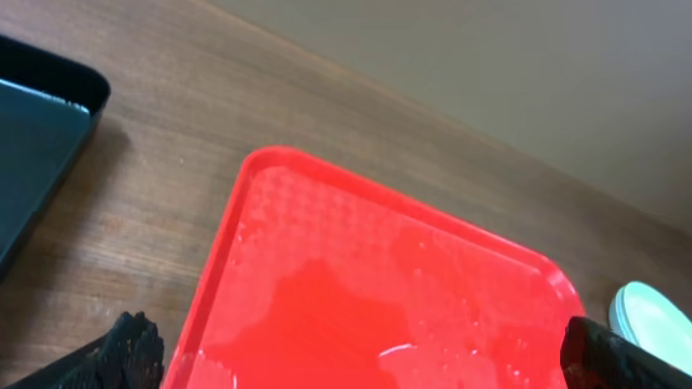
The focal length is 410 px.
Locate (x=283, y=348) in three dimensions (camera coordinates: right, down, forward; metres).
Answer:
(-0.042, 0.105, 0.275)

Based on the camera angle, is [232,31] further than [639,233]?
No

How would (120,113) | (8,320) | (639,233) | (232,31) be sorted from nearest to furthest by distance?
(8,320), (120,113), (232,31), (639,233)

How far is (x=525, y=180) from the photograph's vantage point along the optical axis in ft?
2.044

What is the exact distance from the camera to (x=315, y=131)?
1.469 feet

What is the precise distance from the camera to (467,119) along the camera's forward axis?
2.091ft

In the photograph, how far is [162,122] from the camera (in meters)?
0.353

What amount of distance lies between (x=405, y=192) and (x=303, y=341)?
223mm

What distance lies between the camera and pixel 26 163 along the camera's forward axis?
0.887 feet

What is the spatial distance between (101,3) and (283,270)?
33.4 centimetres

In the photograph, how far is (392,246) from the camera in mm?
387

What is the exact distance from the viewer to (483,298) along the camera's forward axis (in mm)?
401

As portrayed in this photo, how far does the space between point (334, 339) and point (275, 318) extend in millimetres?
47

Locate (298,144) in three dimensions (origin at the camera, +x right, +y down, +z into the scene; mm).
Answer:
(-49, -51, 419)

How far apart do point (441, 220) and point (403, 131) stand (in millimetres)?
156

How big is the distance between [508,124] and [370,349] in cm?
47.9

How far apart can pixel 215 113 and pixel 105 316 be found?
213mm

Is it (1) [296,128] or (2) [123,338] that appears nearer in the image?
(2) [123,338]

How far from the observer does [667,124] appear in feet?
2.114

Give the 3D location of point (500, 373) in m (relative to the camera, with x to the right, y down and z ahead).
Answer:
(0.138, 0.159, 0.351)

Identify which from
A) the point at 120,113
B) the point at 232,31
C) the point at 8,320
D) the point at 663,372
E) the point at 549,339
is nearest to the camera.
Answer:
the point at 663,372

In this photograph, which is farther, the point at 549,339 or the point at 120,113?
the point at 549,339

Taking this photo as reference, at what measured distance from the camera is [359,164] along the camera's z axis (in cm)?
44.6
